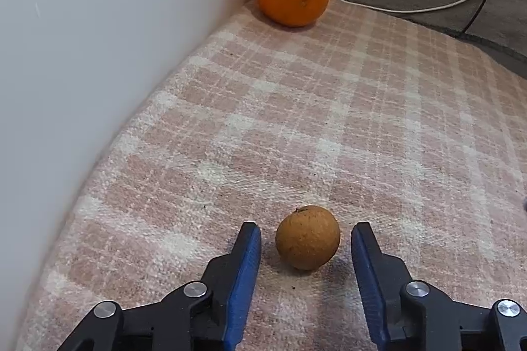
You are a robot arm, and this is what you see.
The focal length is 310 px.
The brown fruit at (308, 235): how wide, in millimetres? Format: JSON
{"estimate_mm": 25}

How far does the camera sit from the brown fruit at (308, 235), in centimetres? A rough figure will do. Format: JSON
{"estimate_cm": 11}

